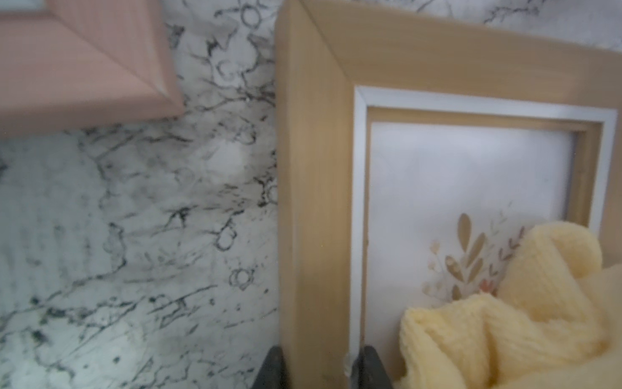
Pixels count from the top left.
- camera-to-yellow cloth at (514,336) distance (m): 0.088
- closest between the spot at (515,214) and the spot at (137,382): spot at (137,382)
- which farther the spot at (277,24) vs the spot at (400,282): spot at (400,282)
- camera range to the spot at (163,195) (m): 0.075
- depth reading for the spot at (130,214) (m): 0.074
- the spot at (578,75) depth (from camera) (m): 0.091
- the spot at (400,282) to the yellow cloth at (514,336) straight line (m): 0.037
